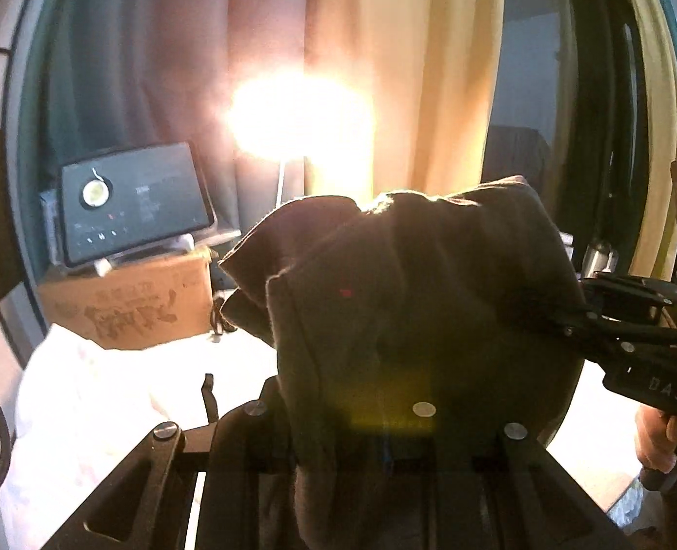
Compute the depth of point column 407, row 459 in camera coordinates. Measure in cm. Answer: Depth: 6.3 cm.
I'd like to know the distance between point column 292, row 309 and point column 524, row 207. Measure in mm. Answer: 116 mm
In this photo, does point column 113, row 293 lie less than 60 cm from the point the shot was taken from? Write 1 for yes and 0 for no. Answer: 1
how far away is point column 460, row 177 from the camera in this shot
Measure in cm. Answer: 53.5 cm.
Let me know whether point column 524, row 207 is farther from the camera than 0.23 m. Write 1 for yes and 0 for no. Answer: 0
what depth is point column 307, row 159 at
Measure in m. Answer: Maybe 0.474 m.
